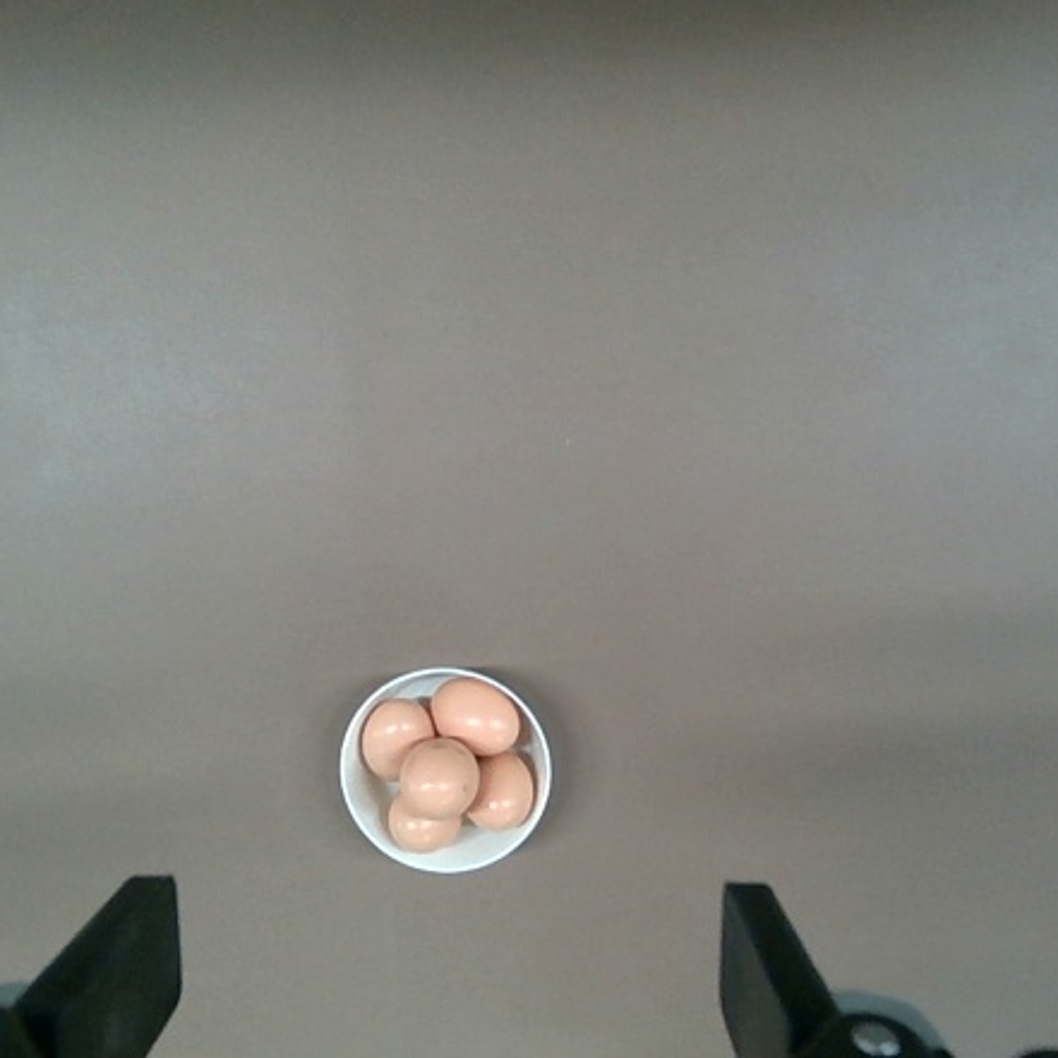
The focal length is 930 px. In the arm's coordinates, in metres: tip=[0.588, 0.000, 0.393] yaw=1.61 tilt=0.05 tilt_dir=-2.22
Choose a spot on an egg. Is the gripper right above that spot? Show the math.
Egg: pixel (473, 711)
Spot straight below the gripper: (519, 608)
Error right in the picture ~ -0.025 m
Error up in the picture ~ -0.050 m
Picture right, in the arm's axes = (cos(yaw), sin(yaw)) = (cos(1.61), sin(1.61)) = (-0.039, 0.999)
Picture up, in the arm's axes = (-sin(yaw), cos(yaw)) = (-0.999, -0.039)
Move = error right * picture right + error up * picture up = -0.025 * (-0.039, 0.999) + (-0.050) * (-0.999, -0.039) = (0.051, -0.023) m
Goal = tip + move = (0.588, 0.000) + (0.051, -0.023) = (0.639, -0.023) m
Distance to move = sqrt(0.051**2 + (-0.023)**2) = 0.056 m
Lined up (within 0.02 m)? 0.056 >= 0.02, so no
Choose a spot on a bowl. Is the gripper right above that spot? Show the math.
Bowl: pixel (478, 848)
Spot straight below the gripper: (519, 608)
Error right in the picture ~ -0.024 m
Error up in the picture ~ -0.133 m
Picture right, in the arm's axes = (cos(yaw), sin(yaw)) = (cos(1.61), sin(1.61)) = (-0.039, 0.999)
Picture up, in the arm's axes = (-sin(yaw), cos(yaw)) = (-0.999, -0.039)
Move = error right * picture right + error up * picture up = -0.024 * (-0.039, 0.999) + (-0.133) * (-0.999, -0.039) = (0.134, -0.019) m
Goal = tip + move = (0.588, 0.000) + (0.134, -0.019) = (0.722, -0.019) m
Distance to move = sqrt(0.134**2 + (-0.019)**2) = 0.135 m
Lined up (within 0.02 m)? 0.135 >= 0.02, so no
